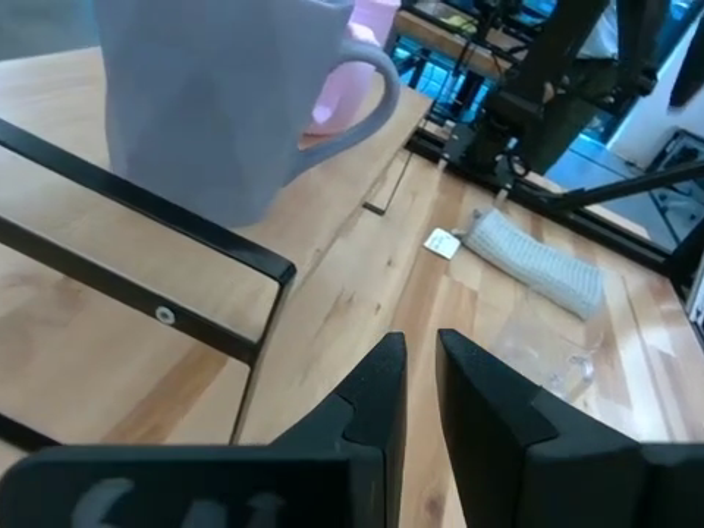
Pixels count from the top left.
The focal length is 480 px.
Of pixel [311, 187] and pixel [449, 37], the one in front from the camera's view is pixel [311, 187].
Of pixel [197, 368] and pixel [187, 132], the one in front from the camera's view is pixel [187, 132].
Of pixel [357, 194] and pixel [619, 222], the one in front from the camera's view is pixel [357, 194].
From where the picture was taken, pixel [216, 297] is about 18.4 centimetres away.
